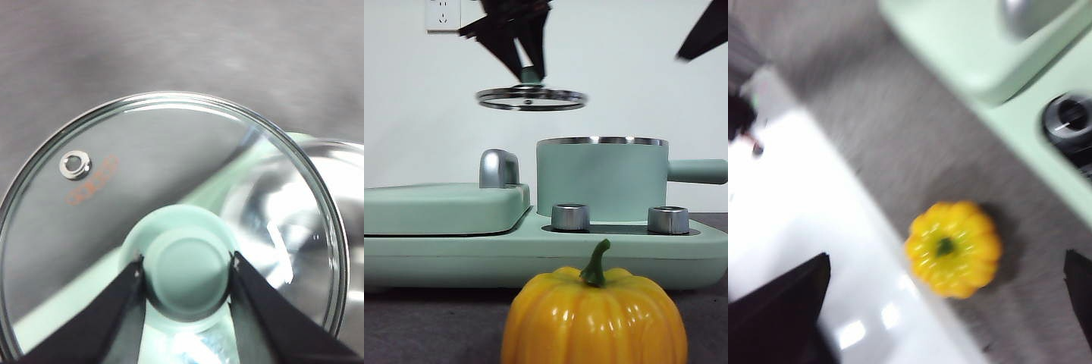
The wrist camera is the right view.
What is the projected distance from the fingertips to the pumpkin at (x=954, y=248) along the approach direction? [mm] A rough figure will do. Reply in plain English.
136 mm or so.
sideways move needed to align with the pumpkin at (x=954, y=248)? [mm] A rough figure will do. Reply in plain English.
Estimate: 5 mm right.
